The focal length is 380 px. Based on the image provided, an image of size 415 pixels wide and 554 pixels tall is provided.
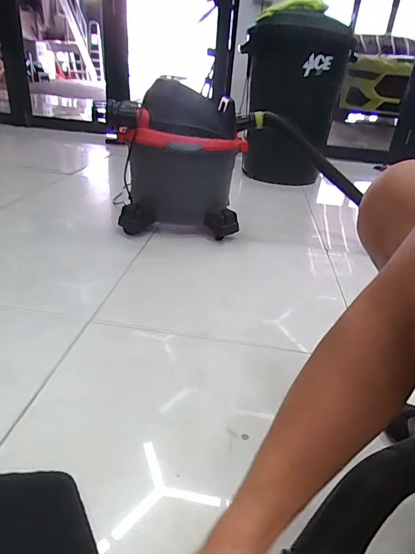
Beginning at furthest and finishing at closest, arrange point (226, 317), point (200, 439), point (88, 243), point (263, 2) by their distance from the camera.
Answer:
point (263, 2), point (88, 243), point (226, 317), point (200, 439)

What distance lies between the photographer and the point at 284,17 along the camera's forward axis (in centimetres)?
168.6

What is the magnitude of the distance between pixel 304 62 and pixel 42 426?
1.822 m

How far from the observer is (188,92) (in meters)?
1.335

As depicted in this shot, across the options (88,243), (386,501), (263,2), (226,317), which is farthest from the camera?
(263,2)

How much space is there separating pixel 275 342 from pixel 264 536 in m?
0.547

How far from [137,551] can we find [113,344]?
384 millimetres

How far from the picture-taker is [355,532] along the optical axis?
1.162ft

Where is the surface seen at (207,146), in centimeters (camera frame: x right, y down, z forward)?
(-0.1, -39.5, 116.0)

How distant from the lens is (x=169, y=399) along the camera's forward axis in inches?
26.39

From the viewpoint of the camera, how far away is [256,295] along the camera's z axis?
106.5 centimetres

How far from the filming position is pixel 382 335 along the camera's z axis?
0.997 ft

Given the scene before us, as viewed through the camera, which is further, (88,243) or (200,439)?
(88,243)

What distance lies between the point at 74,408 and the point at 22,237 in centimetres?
73.4

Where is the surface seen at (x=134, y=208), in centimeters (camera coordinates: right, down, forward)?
(-23.9, -22.3, 125.5)

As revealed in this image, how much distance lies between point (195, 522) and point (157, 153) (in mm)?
983

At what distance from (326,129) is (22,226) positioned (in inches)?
75.96

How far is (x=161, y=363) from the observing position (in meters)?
0.746

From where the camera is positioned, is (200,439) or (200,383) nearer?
(200,439)

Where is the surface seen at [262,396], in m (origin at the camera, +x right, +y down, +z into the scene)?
(0.099, 0.217, 0.694)

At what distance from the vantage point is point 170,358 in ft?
2.484

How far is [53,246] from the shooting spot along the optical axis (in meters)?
1.170

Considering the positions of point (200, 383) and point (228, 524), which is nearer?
point (228, 524)
